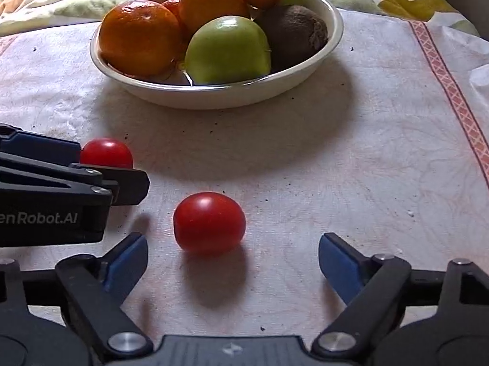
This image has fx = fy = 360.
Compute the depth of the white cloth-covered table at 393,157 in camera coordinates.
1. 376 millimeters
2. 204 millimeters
2.
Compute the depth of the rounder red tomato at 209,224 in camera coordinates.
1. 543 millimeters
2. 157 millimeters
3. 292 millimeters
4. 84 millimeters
2.
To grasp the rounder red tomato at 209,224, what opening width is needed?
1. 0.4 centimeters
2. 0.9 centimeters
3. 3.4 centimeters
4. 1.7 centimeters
3.
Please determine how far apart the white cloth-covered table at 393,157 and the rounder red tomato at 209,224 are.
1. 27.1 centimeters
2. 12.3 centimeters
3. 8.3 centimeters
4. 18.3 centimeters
2.
